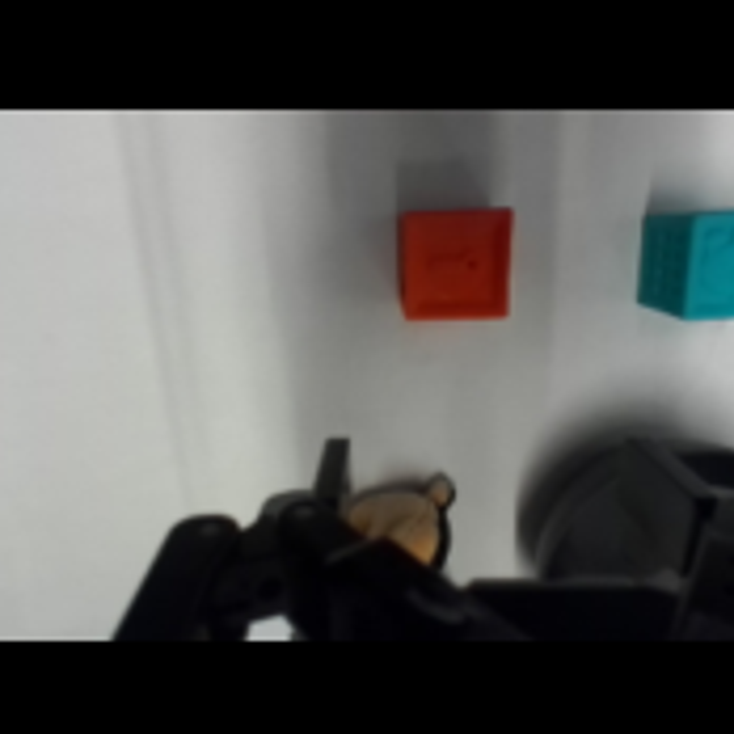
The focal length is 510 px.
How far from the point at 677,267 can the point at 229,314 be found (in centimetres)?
26.1

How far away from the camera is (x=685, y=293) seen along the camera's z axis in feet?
0.869

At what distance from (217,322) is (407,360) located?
12.1cm

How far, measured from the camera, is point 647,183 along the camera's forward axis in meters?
0.297

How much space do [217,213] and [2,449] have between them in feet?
0.707

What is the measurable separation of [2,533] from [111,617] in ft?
0.316

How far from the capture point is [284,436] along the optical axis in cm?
34.3

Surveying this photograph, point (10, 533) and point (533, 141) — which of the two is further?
point (10, 533)

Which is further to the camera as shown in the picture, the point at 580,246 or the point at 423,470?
the point at 423,470

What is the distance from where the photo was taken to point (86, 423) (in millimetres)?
346

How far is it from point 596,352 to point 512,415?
0.222 ft

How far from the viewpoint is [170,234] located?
31.5 centimetres

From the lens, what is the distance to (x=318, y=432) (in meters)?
0.342

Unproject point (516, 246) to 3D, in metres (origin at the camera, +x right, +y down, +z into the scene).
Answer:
(0.092, -0.074, 0.309)

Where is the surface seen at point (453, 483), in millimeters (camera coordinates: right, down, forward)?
(60, 80, 347)

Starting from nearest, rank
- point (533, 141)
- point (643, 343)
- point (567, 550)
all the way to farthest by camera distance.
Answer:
point (533, 141)
point (643, 343)
point (567, 550)

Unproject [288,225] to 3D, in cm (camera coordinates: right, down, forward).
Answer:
(-4.6, -8.4, 31.1)

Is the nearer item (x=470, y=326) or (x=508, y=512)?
(x=470, y=326)

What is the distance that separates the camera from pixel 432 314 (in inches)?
10.68

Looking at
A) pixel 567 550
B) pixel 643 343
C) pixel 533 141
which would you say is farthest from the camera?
pixel 567 550

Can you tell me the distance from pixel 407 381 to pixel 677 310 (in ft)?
0.530

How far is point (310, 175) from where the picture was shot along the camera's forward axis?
0.304 m

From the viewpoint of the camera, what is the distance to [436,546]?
0.315 metres
